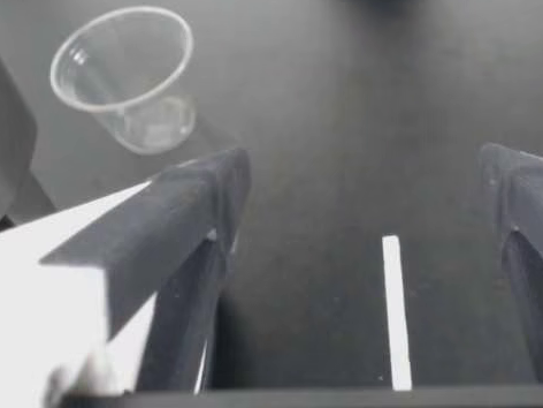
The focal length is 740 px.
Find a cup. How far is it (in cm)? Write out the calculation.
Location: (127, 81)
Opposite edges: (120, 9), (124, 145)
Size in pixels = √((124 - 120)² + (145 - 9)²) = 136 px
Physical size ≈ 9.2 cm
Depth = focal length × physical size / size in pixels = 740 × 9.2 / 136 = 50.1 cm
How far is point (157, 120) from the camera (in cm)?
49.5
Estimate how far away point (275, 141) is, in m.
0.50
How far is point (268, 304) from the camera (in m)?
0.42
